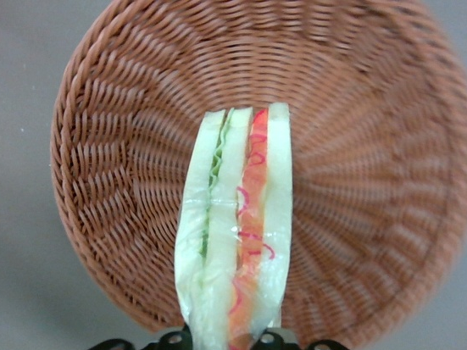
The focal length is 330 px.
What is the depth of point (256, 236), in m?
0.141
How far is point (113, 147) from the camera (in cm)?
25.9
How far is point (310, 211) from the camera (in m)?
0.268
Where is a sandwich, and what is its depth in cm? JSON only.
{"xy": [235, 246], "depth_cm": 13.8}
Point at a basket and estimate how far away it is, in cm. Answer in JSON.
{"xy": [380, 169], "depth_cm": 25.4}
